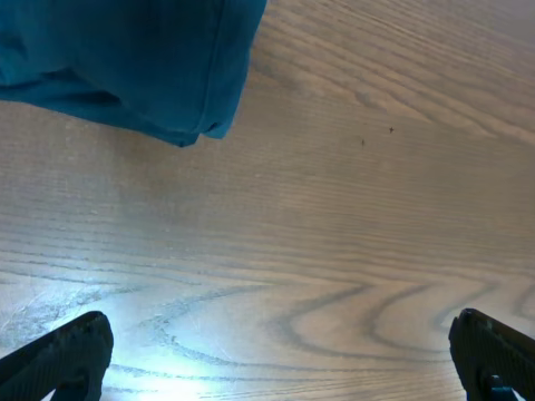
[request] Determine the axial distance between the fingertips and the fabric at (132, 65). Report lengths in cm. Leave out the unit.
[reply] 14.4
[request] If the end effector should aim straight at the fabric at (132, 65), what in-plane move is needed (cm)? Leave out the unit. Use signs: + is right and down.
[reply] -8.4, -5.2
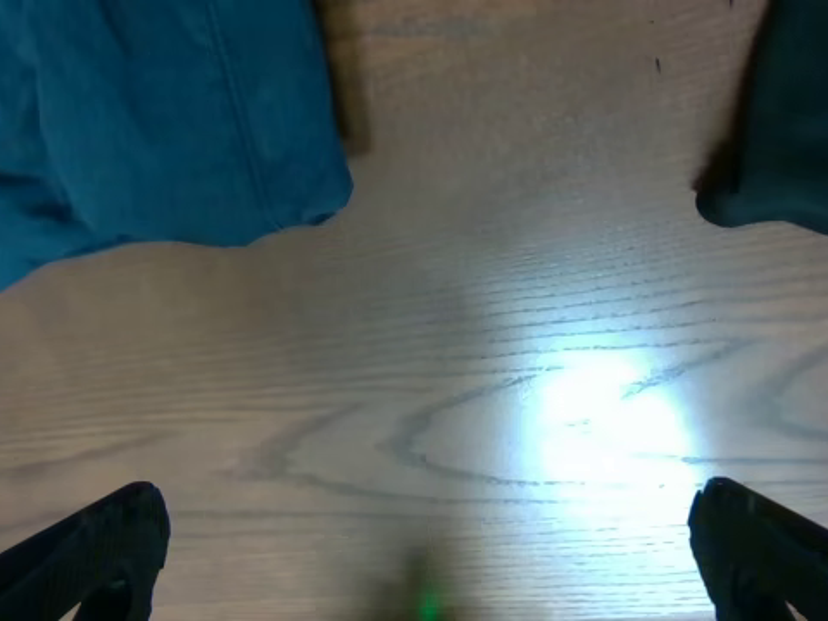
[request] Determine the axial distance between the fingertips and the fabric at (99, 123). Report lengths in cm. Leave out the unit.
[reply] 15.5
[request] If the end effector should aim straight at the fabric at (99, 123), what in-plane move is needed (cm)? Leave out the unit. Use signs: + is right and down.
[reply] -12.8, -4.3
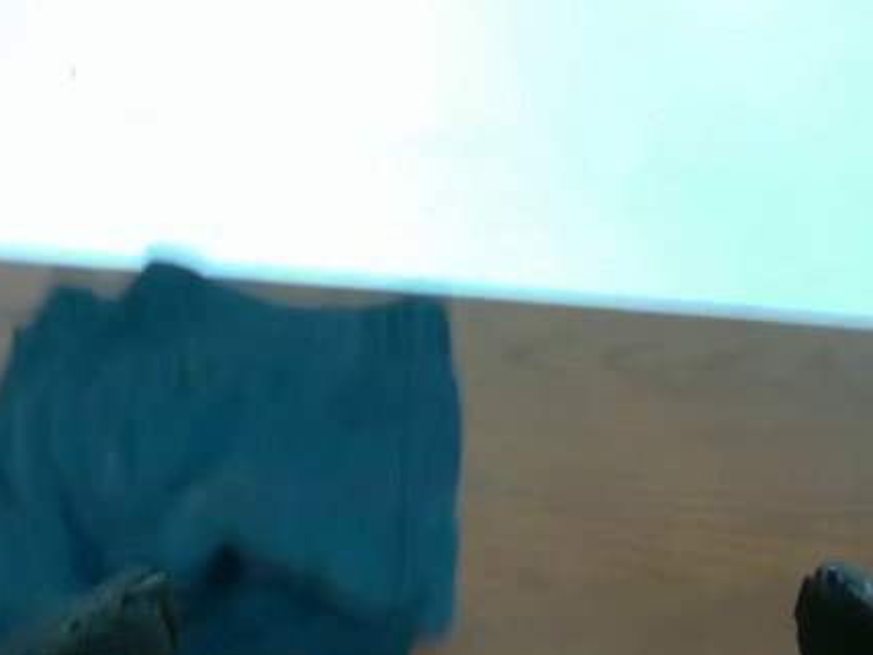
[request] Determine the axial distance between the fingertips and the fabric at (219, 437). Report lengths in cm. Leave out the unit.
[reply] 20.6
